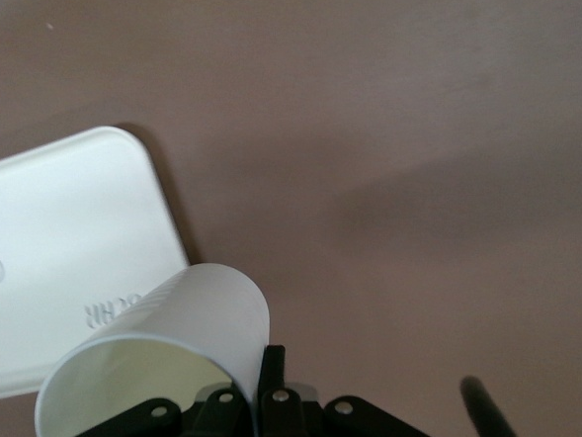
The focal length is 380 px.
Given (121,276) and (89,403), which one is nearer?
(89,403)

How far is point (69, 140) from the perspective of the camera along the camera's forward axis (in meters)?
0.31

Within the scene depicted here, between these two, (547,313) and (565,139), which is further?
(547,313)

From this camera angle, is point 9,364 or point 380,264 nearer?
point 380,264

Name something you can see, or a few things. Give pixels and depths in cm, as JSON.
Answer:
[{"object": "cup", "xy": [167, 333], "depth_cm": 11.7}]

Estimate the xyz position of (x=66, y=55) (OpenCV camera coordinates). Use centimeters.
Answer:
(-17.9, -13.0, 30.3)

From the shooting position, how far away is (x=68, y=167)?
0.32 m

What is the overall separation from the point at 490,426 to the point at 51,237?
1.367 feet

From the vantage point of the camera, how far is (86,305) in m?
0.35

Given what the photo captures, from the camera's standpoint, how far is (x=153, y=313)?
0.431 ft

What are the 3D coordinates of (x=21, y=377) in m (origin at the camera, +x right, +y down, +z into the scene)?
(-0.276, 0.162, 0.382)

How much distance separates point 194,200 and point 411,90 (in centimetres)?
18.9

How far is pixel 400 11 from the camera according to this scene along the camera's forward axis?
26.6 cm

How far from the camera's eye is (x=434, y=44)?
26.8 cm

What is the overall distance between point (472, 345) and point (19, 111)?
430mm

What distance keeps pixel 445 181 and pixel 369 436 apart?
0.23m

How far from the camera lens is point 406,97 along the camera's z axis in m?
0.28

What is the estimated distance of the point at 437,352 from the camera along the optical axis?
324 millimetres
